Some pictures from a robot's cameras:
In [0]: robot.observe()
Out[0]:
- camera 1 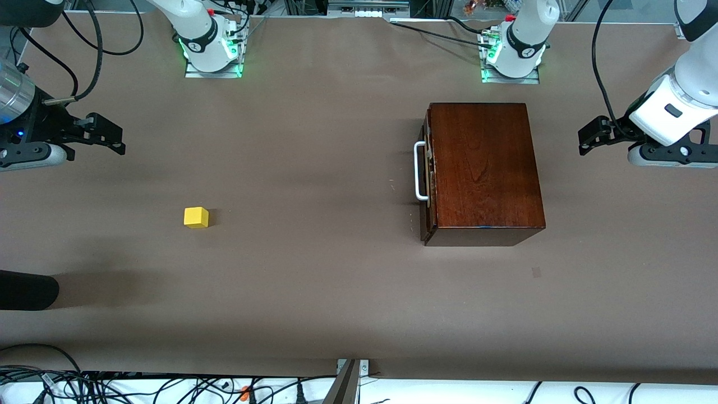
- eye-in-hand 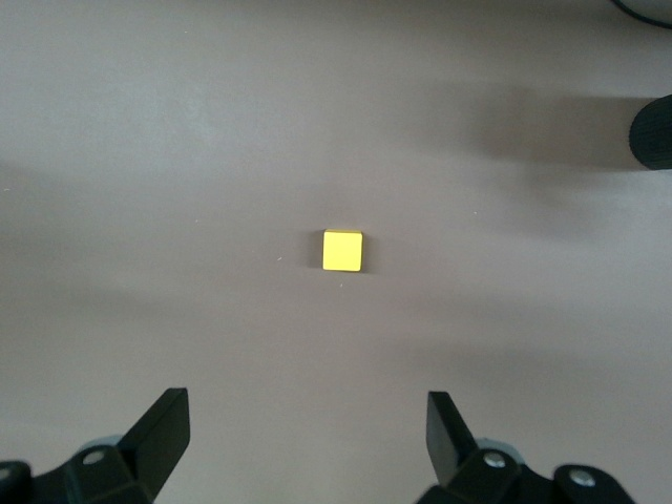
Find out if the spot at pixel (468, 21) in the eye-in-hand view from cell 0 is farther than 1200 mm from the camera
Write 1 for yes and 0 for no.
0
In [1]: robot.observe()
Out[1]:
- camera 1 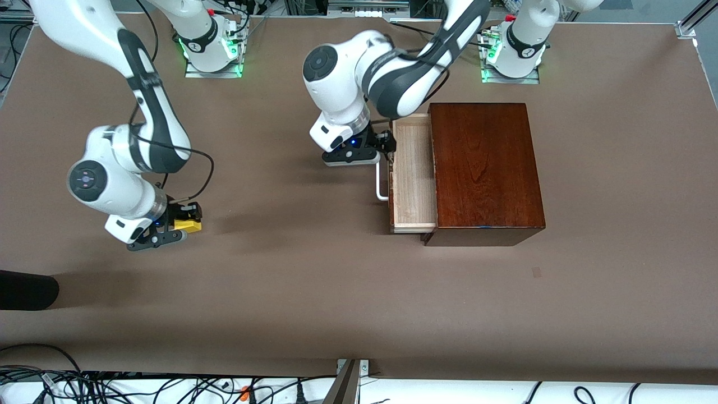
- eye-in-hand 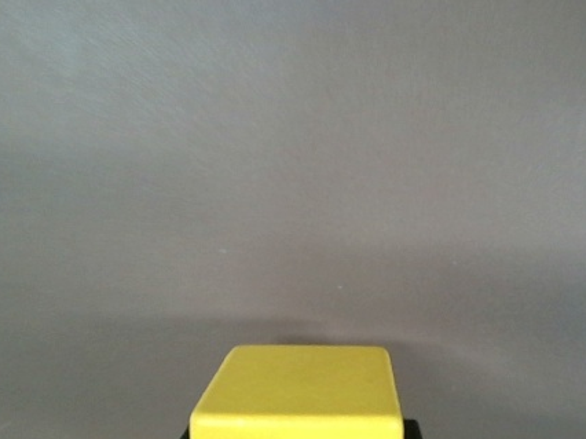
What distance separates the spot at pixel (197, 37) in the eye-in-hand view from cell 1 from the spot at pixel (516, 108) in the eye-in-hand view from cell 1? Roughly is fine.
Estimated: 116 mm.
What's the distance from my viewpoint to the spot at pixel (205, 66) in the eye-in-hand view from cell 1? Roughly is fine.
It's 196 mm away.
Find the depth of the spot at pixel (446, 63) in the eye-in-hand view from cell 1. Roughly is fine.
Close to 187 mm.
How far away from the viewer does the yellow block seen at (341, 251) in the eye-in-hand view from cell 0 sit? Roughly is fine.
About 534 mm from the camera.
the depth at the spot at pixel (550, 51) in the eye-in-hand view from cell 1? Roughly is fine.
Close to 183 mm.
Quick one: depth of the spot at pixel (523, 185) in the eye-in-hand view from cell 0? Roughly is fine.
Depth: 560 mm.
